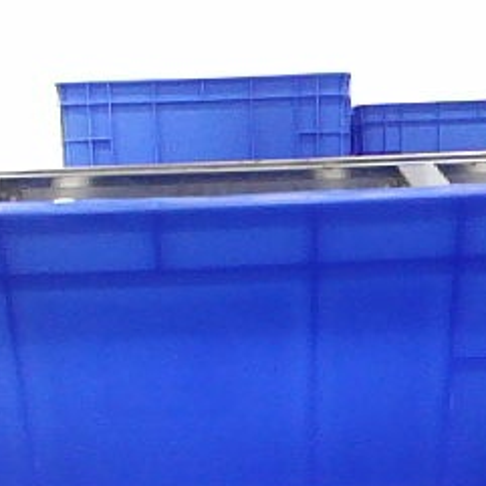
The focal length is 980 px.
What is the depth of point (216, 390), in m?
0.452
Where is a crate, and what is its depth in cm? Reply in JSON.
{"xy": [236, 117], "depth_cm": 116.9}
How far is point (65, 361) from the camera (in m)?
0.446
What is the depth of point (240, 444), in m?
0.464
